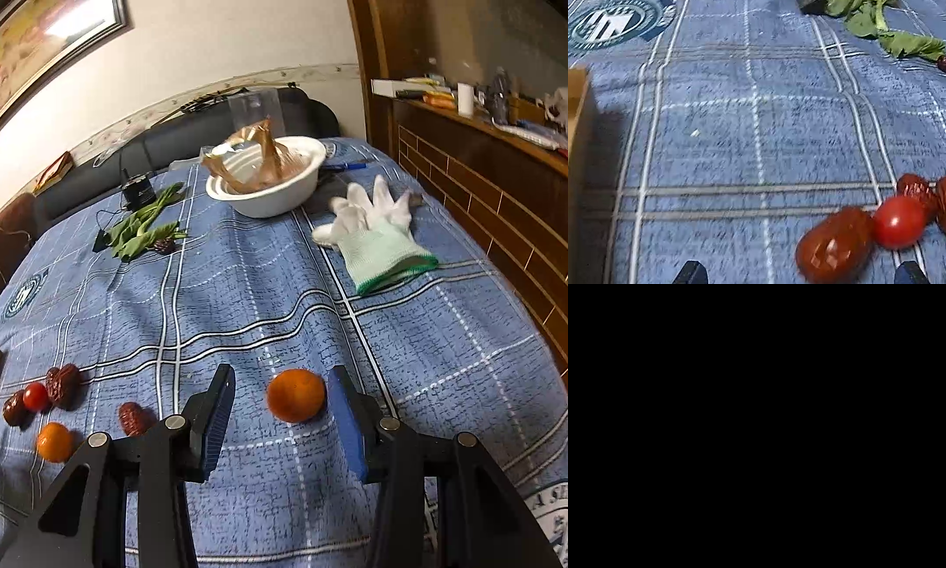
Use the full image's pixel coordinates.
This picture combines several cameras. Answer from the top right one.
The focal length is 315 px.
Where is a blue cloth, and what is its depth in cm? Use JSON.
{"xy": [727, 124], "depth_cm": 20.3}
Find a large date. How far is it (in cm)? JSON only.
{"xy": [834, 250], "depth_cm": 13.9}
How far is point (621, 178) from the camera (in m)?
0.17
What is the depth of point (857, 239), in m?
0.14
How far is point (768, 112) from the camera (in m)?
0.21
